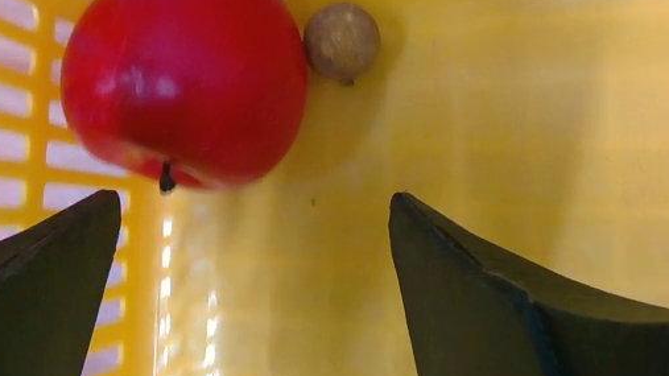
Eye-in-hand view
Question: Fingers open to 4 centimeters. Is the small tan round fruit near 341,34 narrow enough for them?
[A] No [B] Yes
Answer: [B] Yes

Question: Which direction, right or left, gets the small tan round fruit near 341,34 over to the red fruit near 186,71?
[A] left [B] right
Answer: [A] left

